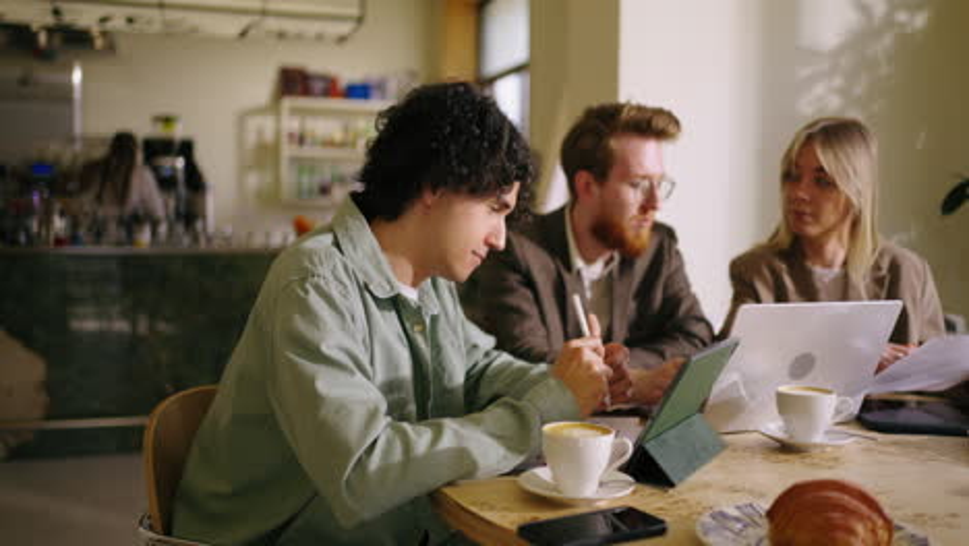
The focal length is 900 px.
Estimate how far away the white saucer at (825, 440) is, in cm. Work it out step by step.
Opposite edges: (756, 431), (858, 438)
True size ≈ 15.2 cm
Size in pixels = √((858 - 756)² + (438 - 431)²) = 102 px
Distance from the camera = focal length · true size / size in pixels = 900 · 15.2 / 102 = 134.1 cm
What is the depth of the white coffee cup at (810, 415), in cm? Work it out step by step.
Opposite edges: (775, 404), (837, 404)
True size ≈ 8.9 cm
Size in pixels = 837 - 775 = 62 px
Distance from the camera = focal length · true size / size in pixels = 900 · 8.9 / 62 = 129.2 cm
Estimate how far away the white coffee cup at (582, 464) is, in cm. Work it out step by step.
Opposite edges: (542, 448), (633, 448)
True size ≈ 10.2 cm
Size in pixels = 633 - 542 = 91 px
Distance from the camera = focal length · true size / size in pixels = 900 · 10.2 / 91 = 100.9 cm
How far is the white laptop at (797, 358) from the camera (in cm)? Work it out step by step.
Opposite edges: (709, 419), (901, 304)
True size ≈ 34.7 cm
Size in pixels = √((901 - 709)² + (419 - 304)²) = 224 px
Distance from the camera = focal length · true size / size in pixels = 900 · 34.7 / 224 = 139.4 cm
